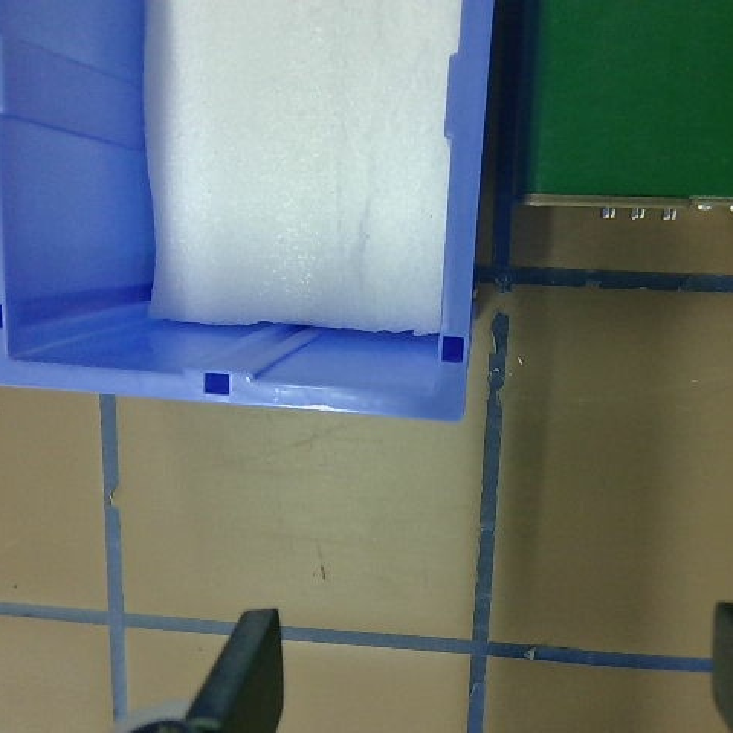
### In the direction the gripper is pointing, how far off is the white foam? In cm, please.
24.0

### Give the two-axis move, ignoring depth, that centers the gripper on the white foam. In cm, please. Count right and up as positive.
-8.7, +15.4

